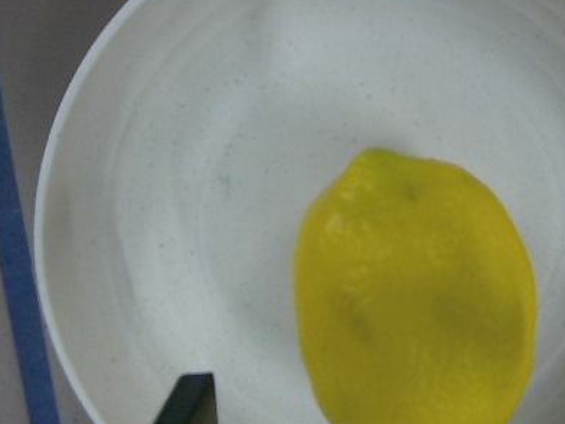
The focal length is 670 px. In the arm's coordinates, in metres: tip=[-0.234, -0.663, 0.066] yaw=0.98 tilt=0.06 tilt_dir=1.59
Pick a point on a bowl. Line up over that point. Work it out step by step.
Bowl: pixel (415, 23)
Where the gripper would land: (416, 386)
Offset right in the image ≈ 0.007 m
Offset up in the image ≈ 0.092 m
Image right, in the arm's axes = (cos(yaw), sin(yaw)) = (cos(0.98), sin(0.98)) = (0.557, 0.830)
Image up, in the arm's axes = (-sin(yaw), cos(yaw)) = (-0.830, 0.557)
Move = offset right × image right + offset up × image up = 0.007 × (0.557, 0.830) + 0.092 × (-0.830, 0.557) = (-0.072, 0.057) m
Target = tip + move = (-0.234, -0.663) + (-0.072, 0.057) = (-0.306, -0.606) m
Distance to move = √((-0.072)² + 0.057²) = 0.092 m
Lined up to begin with (within 0.02 m)? 0.092 ≥ 0.02, so no
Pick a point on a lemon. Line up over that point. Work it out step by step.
Lemon: pixel (415, 290)
Where the gripper would land: (416, 386)
Offset right in the image ≈ 0.000 m
Offset up in the image ≈ 0.024 m
Image right, in the arm's axes = (cos(yaw), sin(yaw)) = (cos(0.98), sin(0.98)) = (0.557, 0.830)
Image up, in the arm's axes = (-sin(yaw), cos(yaw)) = (-0.830, 0.557)
Move = offset right × image right + offset up × image up = 0.000 × (0.557, 0.830) + 0.024 × (-0.830, 0.557) = (-0.020, 0.013) m
Target = tip + move = (-0.234, -0.663) + (-0.020, 0.013) = (-0.254, -0.650) m
Distance to move = √((-0.020)² + 0.013²) = 0.024 m
Lined up to begin with (within 0.02 m)? 0.024 ≥ 0.02, so no
